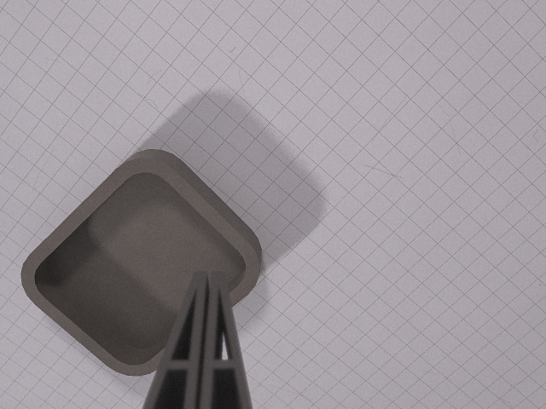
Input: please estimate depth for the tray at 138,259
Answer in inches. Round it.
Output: 13 in
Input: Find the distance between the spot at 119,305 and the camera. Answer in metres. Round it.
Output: 0.35 m
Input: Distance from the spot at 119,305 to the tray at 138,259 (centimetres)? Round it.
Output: 3 cm
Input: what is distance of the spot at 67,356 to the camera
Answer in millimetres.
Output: 368 mm
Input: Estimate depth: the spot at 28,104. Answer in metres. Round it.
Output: 0.32 m
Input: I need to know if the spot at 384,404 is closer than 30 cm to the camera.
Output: No
